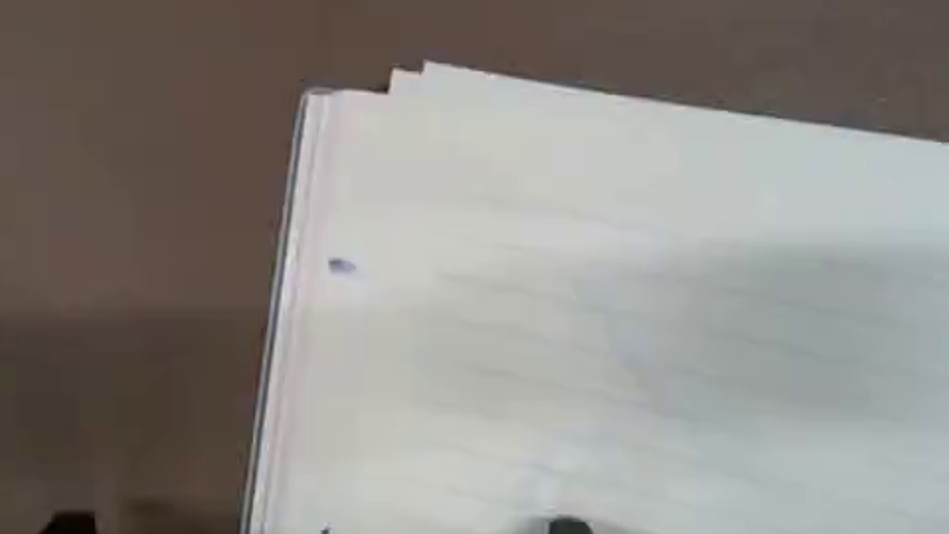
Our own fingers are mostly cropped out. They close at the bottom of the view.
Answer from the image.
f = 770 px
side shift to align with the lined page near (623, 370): 5.6 centimeters right
